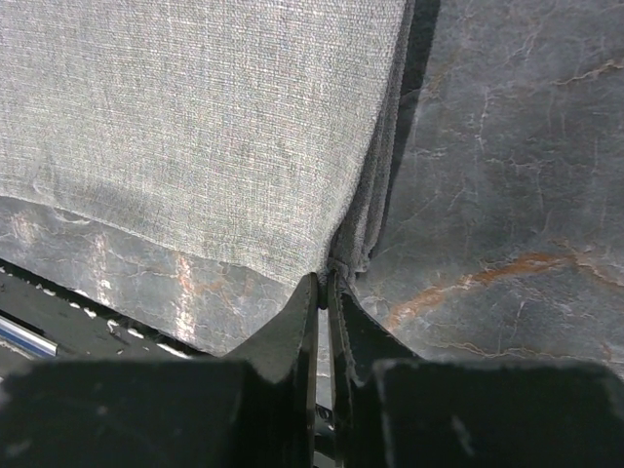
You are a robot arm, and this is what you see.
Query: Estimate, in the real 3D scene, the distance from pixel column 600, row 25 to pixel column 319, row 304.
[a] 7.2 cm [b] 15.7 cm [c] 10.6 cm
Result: [c] 10.6 cm
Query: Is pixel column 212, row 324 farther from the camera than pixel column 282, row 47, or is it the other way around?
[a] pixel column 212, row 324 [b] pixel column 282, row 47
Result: [a] pixel column 212, row 324
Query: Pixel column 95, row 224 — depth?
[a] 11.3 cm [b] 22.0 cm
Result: [b] 22.0 cm
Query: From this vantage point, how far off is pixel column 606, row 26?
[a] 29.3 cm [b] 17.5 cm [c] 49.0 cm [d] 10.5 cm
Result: [d] 10.5 cm
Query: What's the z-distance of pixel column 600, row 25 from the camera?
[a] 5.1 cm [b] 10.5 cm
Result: [b] 10.5 cm
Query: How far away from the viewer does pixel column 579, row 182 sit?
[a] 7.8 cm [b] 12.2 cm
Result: [b] 12.2 cm
